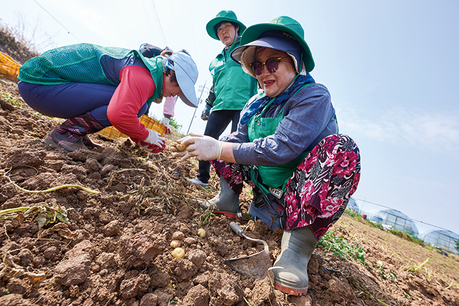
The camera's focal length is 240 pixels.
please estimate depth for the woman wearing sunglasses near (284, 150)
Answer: 33.6 inches
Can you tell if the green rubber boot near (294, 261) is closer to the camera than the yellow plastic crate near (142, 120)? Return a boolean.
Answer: true
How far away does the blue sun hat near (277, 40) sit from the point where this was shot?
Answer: 35.9 inches
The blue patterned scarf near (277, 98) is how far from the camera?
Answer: 39.1 inches
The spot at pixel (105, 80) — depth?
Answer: 46.1 inches
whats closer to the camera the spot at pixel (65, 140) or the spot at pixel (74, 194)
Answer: the spot at pixel (74, 194)
